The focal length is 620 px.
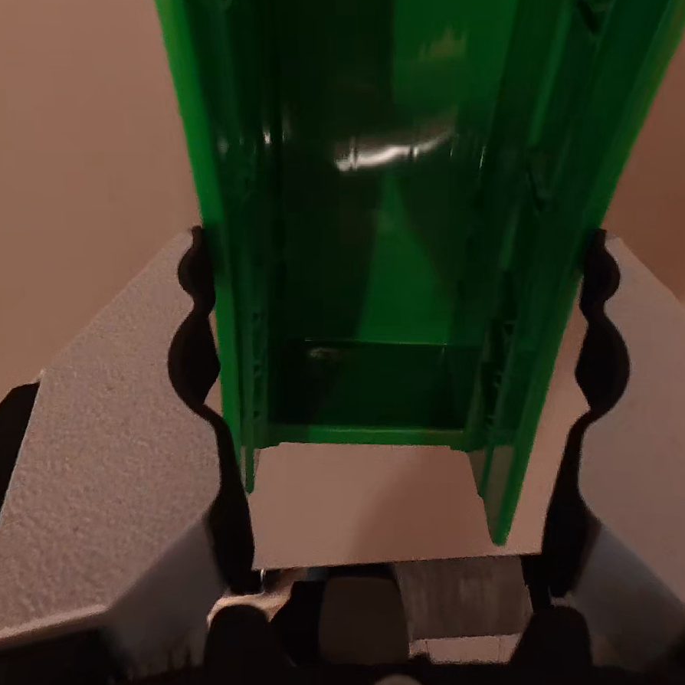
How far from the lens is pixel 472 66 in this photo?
180 mm

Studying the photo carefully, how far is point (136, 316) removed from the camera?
0.104 meters

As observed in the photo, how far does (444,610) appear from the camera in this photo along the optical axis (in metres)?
1.841

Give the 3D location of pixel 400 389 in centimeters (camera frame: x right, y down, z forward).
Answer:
(2.4, 1.7, 24.5)

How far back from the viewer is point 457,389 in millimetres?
240

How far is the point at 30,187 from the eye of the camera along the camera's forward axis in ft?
0.824

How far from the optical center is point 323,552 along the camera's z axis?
466 millimetres

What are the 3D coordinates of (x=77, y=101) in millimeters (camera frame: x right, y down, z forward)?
(-94, -88, 224)

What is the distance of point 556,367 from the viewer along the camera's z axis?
316 mm

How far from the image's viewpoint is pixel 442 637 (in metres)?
1.967

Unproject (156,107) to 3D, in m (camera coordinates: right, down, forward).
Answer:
(-0.066, -0.086, 0.223)

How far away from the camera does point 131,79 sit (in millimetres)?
216

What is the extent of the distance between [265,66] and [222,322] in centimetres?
7.2
